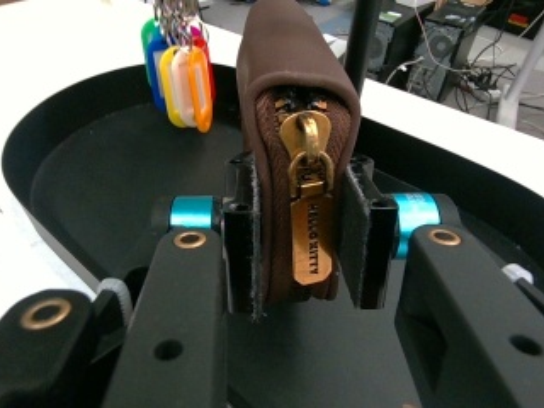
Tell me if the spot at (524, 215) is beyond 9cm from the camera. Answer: Yes.
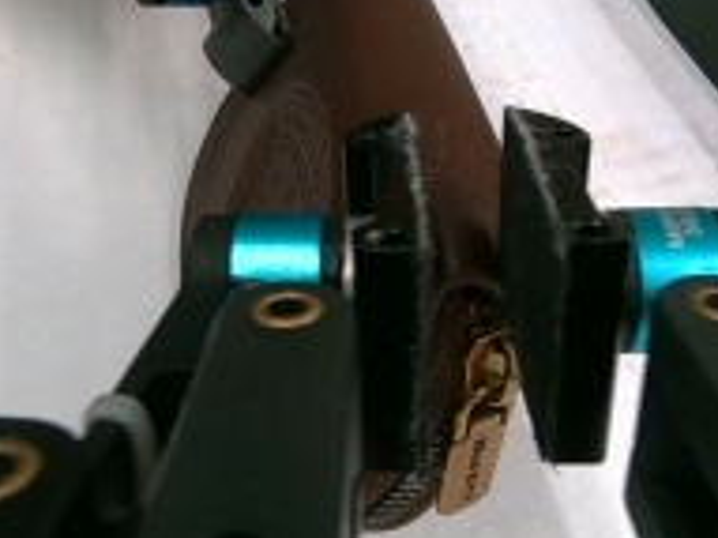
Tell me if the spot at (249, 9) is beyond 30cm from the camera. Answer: No.
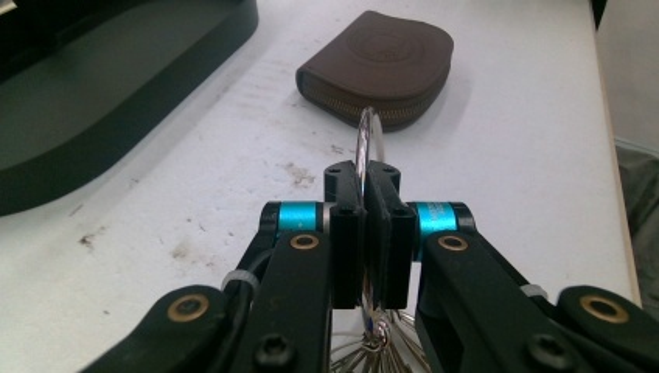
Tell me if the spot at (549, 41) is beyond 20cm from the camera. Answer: Yes.
